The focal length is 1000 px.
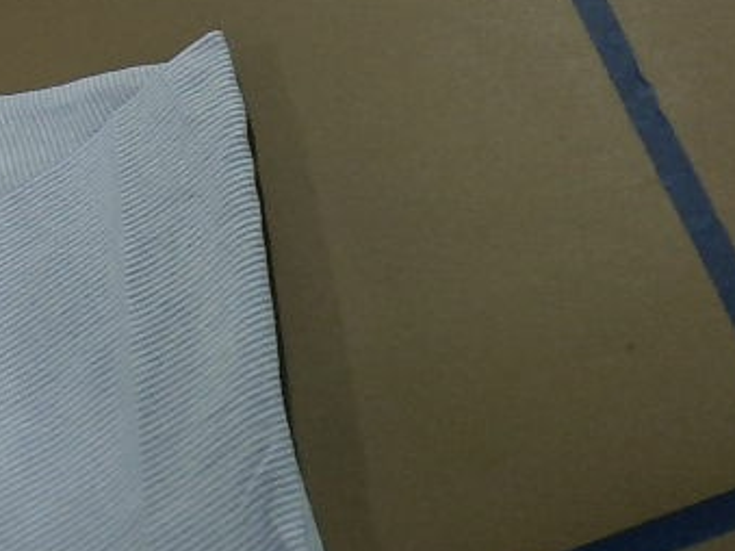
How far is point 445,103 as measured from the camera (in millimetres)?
334

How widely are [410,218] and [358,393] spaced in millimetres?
59

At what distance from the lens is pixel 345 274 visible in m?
0.325

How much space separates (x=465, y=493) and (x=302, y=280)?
0.087 meters

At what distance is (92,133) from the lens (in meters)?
0.369

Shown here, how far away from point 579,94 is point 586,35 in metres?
0.021

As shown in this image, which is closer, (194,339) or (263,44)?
(194,339)

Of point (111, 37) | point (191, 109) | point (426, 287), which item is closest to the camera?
point (426, 287)

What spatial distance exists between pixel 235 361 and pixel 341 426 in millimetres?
39

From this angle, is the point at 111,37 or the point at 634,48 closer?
the point at 634,48

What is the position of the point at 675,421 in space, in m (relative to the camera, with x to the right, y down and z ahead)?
(0.087, 0.041, 0.284)

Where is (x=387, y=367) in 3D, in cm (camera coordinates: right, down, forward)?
(0.6, 2.9, 31.2)

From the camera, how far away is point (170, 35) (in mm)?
374

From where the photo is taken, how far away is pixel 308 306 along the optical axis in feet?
1.068

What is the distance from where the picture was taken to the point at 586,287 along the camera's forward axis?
0.993 feet

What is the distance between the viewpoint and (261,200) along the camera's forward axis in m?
0.343

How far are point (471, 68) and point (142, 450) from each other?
164mm

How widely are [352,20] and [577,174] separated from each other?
100mm

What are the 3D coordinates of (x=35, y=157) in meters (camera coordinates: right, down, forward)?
(-0.124, -0.044, 0.372)

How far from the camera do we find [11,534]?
323mm

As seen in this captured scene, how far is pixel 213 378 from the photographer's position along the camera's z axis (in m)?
0.313

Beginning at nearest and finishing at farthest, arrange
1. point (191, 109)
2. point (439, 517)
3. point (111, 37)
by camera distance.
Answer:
point (439, 517) < point (191, 109) < point (111, 37)

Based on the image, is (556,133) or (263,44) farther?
(263,44)
